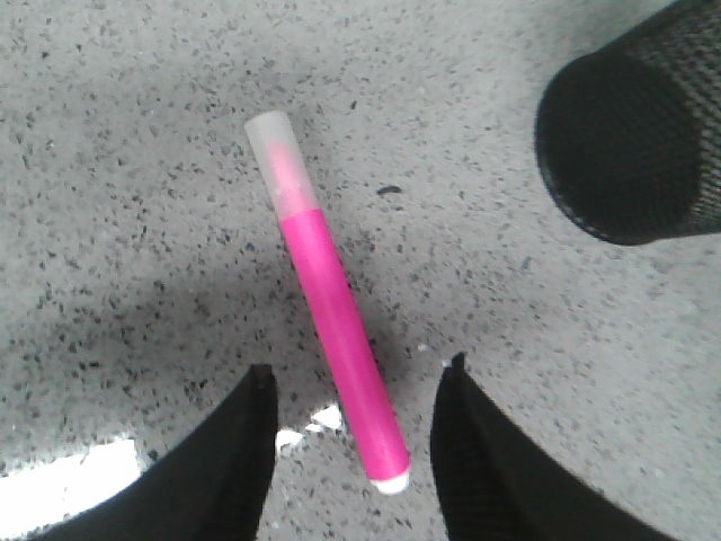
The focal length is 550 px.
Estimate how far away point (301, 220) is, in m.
0.184
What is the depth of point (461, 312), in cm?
21.0
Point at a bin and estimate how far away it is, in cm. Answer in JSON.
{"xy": [637, 135], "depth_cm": 18.2}
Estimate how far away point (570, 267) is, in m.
0.224
